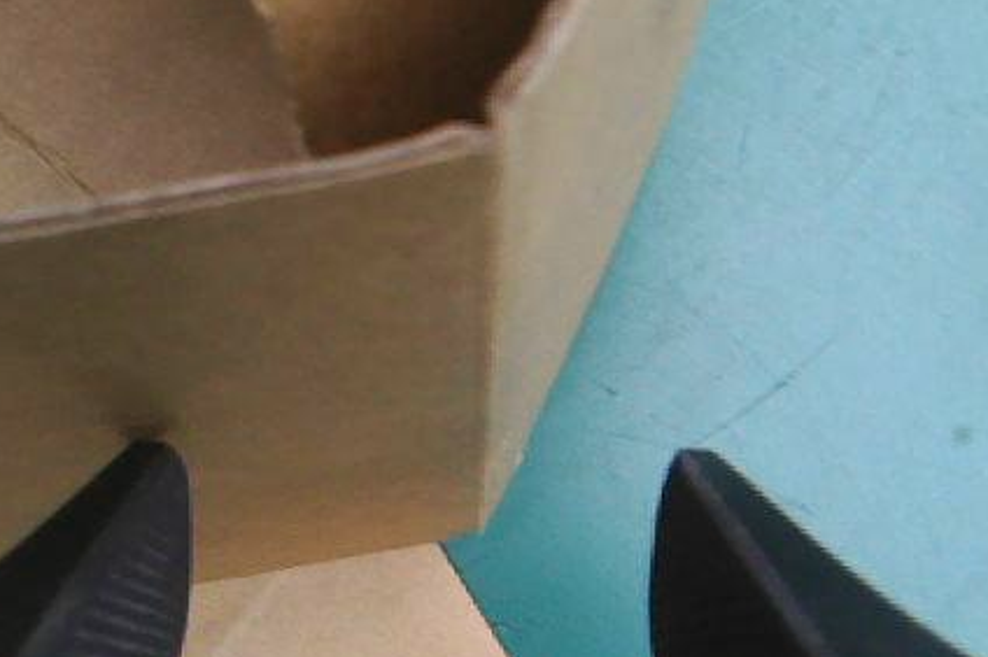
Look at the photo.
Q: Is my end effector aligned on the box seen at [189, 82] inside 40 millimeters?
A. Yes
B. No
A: B
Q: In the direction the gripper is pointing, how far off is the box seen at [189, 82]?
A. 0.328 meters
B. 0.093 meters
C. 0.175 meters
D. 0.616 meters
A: C
